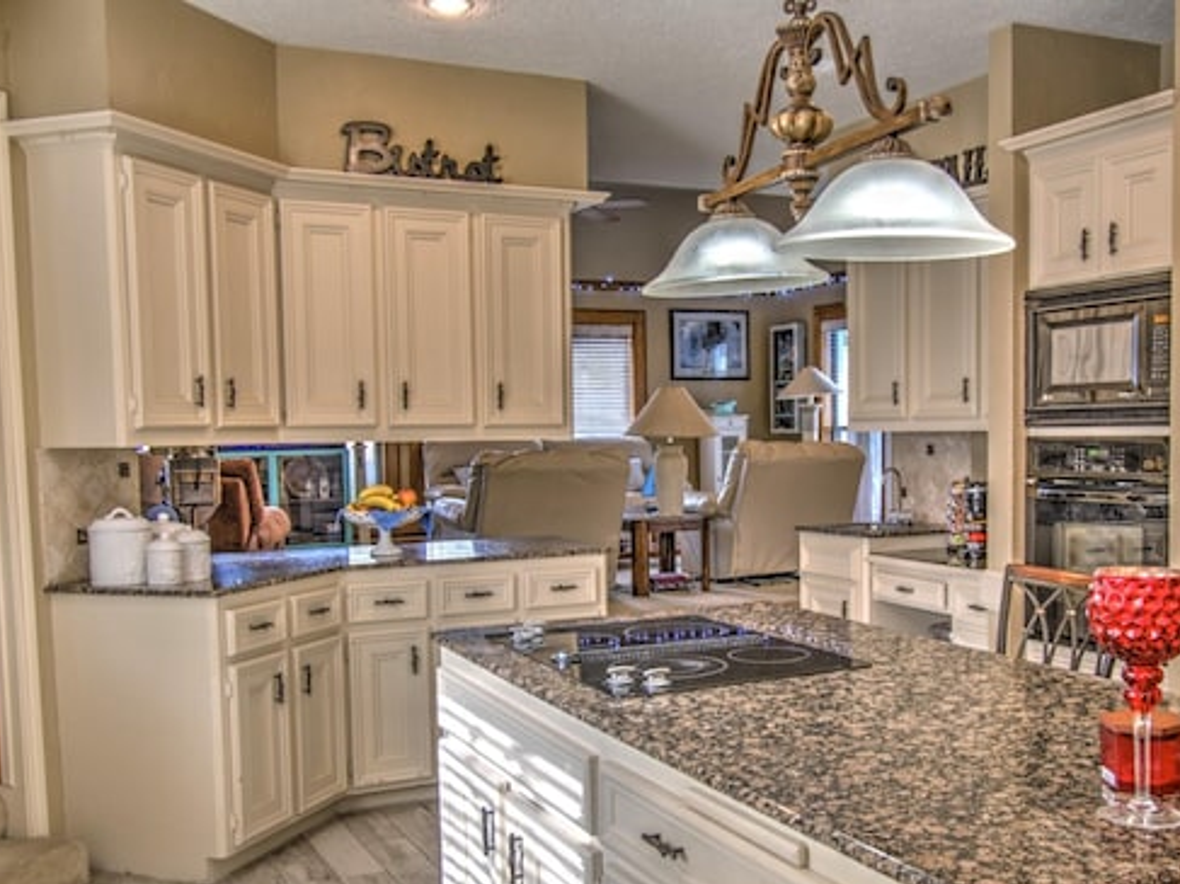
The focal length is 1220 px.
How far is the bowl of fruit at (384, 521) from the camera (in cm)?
450.8
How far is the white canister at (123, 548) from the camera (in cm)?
376.8
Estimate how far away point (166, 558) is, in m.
3.754
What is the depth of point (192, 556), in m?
3.832
